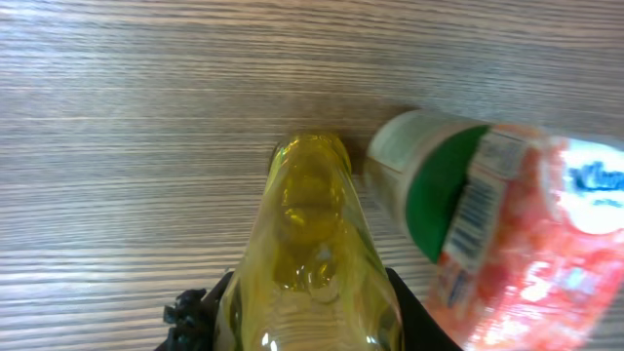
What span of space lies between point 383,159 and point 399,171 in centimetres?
2.1

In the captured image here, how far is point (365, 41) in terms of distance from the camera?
6.79 inches

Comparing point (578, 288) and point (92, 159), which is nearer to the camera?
point (578, 288)

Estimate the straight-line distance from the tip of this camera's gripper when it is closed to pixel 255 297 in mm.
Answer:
25

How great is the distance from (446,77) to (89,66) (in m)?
0.192

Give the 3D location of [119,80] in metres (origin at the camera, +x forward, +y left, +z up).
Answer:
(0.159, 0.098, 0.048)

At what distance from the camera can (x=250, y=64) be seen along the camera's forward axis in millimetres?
167

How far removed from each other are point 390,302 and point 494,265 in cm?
4.6

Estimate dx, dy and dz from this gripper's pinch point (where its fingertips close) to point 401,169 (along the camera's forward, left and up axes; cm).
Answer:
(5.1, -4.2, 3.7)

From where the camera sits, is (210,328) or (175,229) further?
(175,229)

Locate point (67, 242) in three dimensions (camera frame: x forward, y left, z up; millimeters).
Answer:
(180, 141, -38)

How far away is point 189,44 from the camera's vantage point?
6.25 inches

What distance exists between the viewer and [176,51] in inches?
6.25

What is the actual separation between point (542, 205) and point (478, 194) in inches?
0.72

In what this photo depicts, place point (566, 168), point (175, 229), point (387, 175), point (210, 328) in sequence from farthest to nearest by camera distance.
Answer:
point (175, 229) > point (387, 175) > point (566, 168) > point (210, 328)

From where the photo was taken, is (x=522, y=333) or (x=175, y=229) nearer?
(x=522, y=333)

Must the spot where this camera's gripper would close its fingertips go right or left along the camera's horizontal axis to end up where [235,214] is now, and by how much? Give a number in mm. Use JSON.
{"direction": "left", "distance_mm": 46}

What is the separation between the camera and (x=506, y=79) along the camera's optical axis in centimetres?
19.3

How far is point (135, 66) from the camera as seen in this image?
6.21 inches

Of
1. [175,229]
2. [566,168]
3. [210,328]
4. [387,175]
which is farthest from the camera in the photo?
[175,229]

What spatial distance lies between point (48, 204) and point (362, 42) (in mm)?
193

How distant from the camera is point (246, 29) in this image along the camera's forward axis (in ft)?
0.527

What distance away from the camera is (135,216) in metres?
0.182

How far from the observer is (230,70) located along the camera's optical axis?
166mm

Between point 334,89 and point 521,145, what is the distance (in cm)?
10.8

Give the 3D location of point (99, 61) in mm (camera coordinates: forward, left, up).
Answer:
(154, 105, 56)

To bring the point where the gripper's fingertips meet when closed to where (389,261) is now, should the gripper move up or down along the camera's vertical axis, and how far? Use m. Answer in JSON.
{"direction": "down", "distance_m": 0.026}
